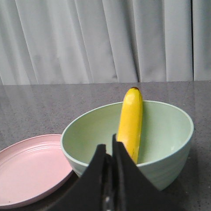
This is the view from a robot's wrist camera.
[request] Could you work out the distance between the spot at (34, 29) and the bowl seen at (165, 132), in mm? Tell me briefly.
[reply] Around 790 millimeters.
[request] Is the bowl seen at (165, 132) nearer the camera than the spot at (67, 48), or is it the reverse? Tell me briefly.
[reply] The bowl seen at (165, 132) is closer.
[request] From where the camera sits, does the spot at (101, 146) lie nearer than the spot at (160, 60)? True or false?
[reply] true
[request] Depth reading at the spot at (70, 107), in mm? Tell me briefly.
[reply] I'd say 725 millimeters.
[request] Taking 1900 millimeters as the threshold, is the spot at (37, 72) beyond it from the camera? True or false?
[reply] false
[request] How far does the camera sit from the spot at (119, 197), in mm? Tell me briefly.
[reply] Close to 75 millimeters.
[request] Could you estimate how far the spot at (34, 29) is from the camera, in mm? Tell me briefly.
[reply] 944 millimeters from the camera.
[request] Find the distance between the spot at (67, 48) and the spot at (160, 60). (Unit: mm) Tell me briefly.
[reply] Roughly 392 millimeters.
